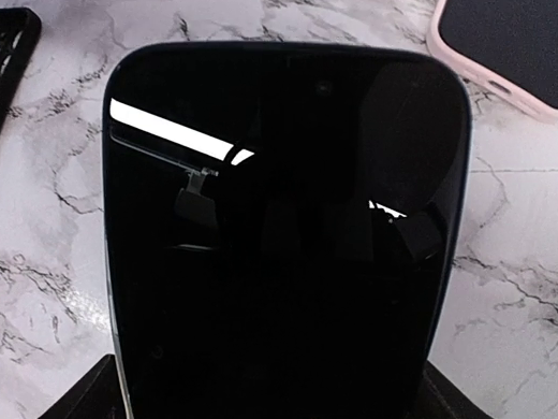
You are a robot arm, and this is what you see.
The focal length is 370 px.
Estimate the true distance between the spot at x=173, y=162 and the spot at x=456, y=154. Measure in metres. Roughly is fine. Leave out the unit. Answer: 0.05
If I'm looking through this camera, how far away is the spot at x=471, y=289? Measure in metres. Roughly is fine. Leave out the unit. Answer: 0.13
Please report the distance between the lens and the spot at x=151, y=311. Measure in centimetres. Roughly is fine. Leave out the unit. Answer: 7
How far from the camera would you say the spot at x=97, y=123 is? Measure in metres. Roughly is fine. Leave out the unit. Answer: 0.15
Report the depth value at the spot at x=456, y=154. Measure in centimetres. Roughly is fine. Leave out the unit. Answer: 6
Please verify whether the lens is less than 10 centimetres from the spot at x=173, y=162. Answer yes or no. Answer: yes
